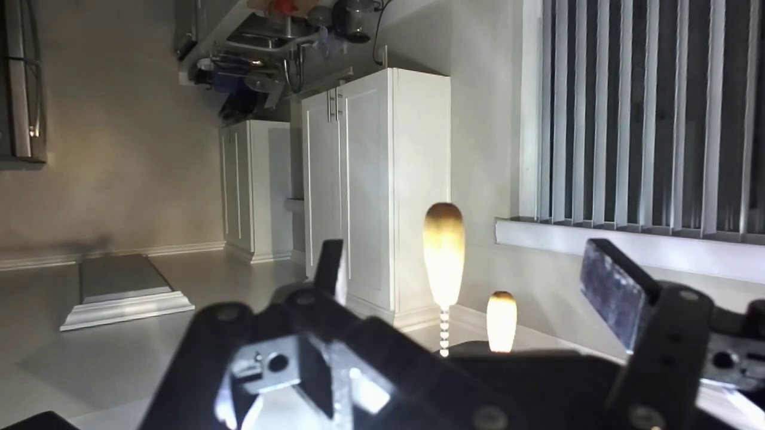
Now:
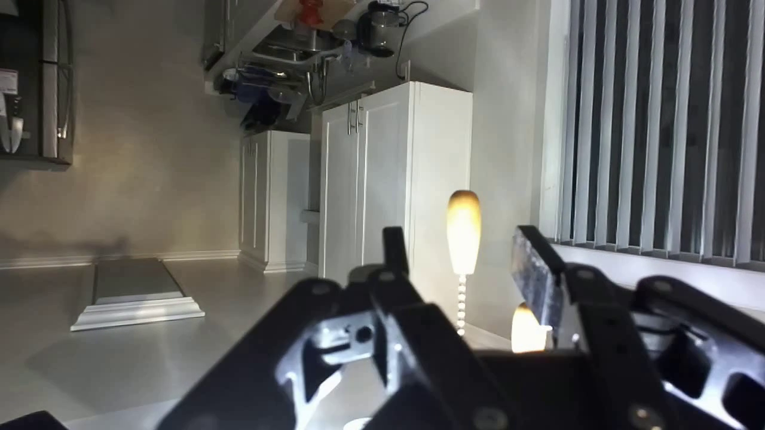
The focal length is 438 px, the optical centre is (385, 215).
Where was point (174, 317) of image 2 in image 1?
[164, 312]
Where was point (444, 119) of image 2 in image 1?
[424, 103]
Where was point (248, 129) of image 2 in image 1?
[226, 119]
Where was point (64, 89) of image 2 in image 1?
[34, 86]
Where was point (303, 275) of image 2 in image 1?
[290, 263]
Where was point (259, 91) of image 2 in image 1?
[235, 81]
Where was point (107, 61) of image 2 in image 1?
[75, 54]
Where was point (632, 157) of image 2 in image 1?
[605, 136]
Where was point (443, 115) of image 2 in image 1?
[422, 100]
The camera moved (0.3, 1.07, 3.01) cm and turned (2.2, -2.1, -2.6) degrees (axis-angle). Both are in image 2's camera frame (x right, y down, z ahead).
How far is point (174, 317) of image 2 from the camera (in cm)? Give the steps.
Same point in image 1: (164, 312)
Lens distortion: small
Corrected for the turn = (164, 312) rotated by (-2.2, 2.1, 2.6) degrees = (177, 318)
Shift in x = 177 - 174 = 3 px, too small to triangulate
Depth: about 192.3 cm
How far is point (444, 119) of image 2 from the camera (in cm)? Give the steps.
Same point in image 1: (424, 103)
Lens distortion: small
Corrected for the turn = (424, 103) rotated by (-2.2, 2.1, 2.6) degrees = (444, 123)
Shift in y = 123 - 119 = 4 px, too small to triangulate
Depth: about 193.7 cm
